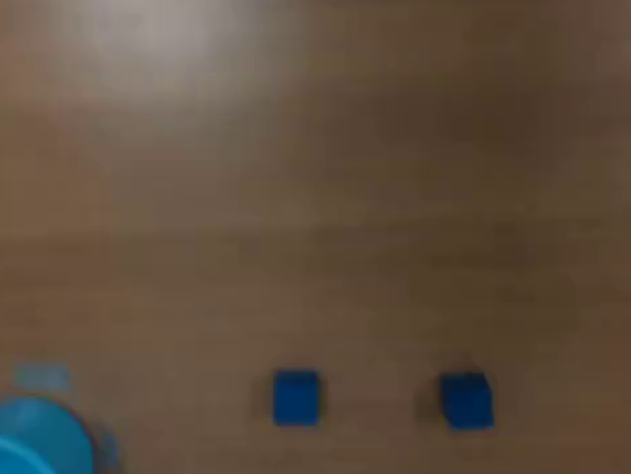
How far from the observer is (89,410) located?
50.6 cm

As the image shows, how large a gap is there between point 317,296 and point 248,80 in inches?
5.28

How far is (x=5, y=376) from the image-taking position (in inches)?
19.80

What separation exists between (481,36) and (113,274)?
0.837ft

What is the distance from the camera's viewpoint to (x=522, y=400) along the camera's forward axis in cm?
49.9

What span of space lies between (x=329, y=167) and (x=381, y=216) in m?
0.04

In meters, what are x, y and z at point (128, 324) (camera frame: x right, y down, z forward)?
(-0.115, 0.053, 0.495)

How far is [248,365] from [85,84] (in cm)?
19.4

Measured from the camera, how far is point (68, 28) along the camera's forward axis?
463 millimetres

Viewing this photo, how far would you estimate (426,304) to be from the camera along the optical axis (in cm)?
48.9

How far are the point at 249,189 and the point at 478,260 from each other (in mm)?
141

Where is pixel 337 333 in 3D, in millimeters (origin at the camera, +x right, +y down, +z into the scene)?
(13, 58, 493)

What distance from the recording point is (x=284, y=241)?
1.585 ft

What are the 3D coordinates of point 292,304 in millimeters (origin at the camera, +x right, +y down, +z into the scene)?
(-14, 41, 490)

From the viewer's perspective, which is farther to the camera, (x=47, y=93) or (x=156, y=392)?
(x=156, y=392)

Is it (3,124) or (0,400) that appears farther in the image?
(0,400)

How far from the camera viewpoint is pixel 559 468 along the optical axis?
19.96 inches

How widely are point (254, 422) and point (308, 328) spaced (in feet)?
0.23

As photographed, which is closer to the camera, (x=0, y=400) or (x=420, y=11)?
(x=420, y=11)

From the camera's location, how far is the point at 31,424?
0.46m

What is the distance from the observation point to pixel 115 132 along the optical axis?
0.47 metres
